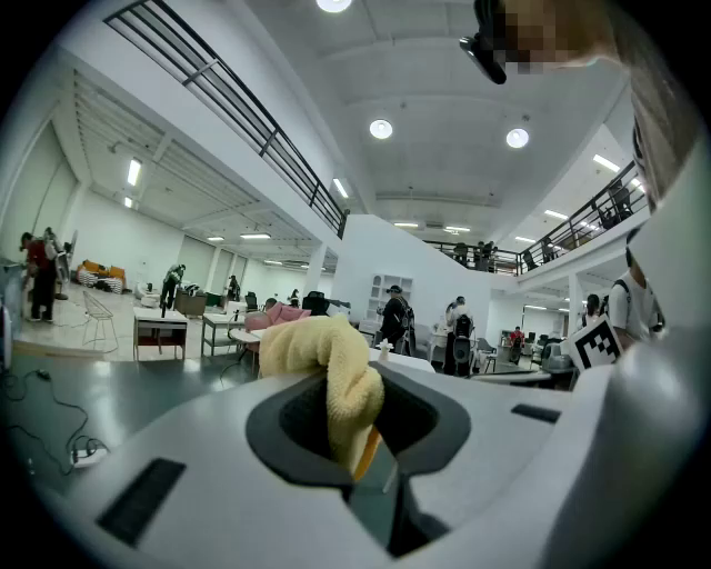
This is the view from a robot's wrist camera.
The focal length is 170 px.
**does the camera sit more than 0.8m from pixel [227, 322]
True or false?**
true

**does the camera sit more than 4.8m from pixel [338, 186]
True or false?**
true

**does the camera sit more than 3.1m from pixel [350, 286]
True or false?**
true

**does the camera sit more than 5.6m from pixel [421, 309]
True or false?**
false

